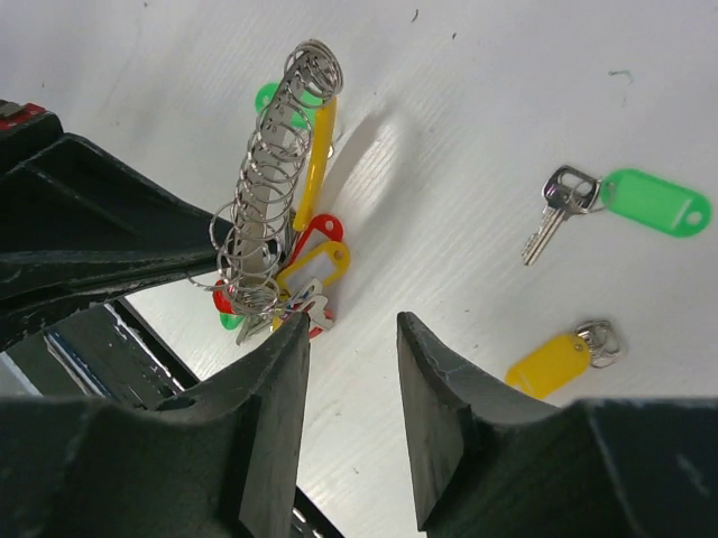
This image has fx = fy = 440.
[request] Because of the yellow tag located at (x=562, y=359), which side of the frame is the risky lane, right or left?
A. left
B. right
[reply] B
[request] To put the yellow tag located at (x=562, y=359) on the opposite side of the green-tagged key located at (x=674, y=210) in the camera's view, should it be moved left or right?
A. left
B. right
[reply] B
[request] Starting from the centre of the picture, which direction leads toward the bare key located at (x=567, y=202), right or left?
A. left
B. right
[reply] B
